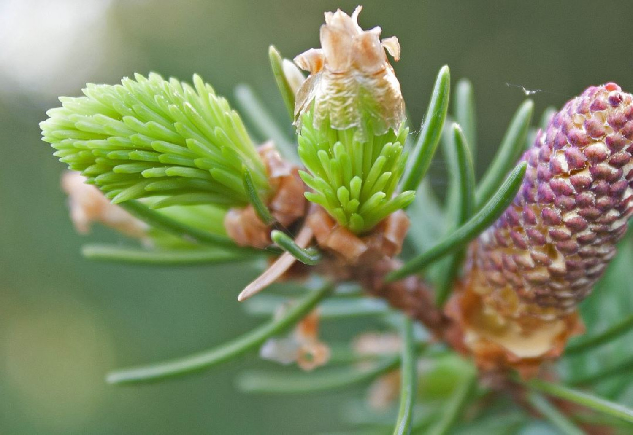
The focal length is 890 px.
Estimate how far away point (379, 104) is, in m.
0.078
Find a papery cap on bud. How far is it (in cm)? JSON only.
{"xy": [351, 77], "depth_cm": 7.7}
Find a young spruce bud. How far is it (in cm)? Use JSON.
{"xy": [351, 124], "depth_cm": 7.8}
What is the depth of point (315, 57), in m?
0.079
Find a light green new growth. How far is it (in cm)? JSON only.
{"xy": [158, 143], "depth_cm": 7.9}
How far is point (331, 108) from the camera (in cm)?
7.8
